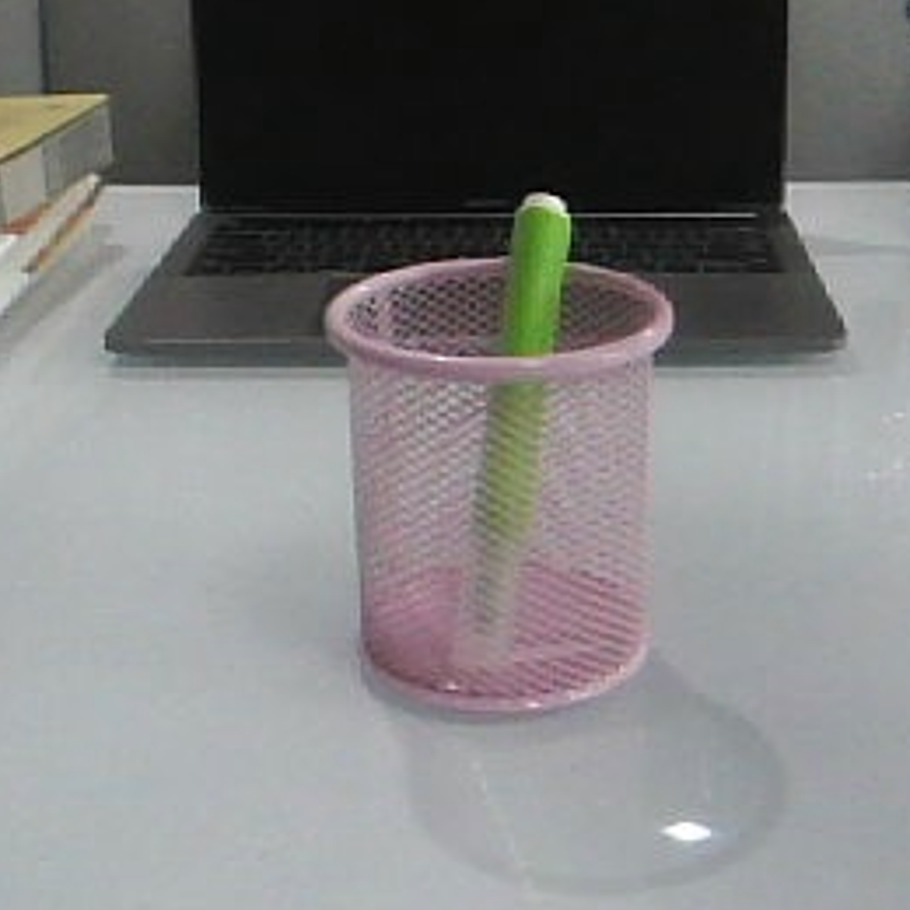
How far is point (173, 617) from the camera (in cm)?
50.1
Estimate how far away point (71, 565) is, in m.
0.533
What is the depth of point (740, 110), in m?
0.874
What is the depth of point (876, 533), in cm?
54.7
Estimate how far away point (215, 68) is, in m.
0.874
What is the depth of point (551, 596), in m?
0.437
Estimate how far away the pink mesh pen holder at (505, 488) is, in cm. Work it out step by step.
Physical span ~ 12.4 cm
Edges: (505, 260), (505, 715)
Apparent span = 715 - 260 = 455 px
Focal length ~ 1720 px
Depth = focal length * physical span / apparent span = 1720 * 12.4 / 455 = 46.9 cm
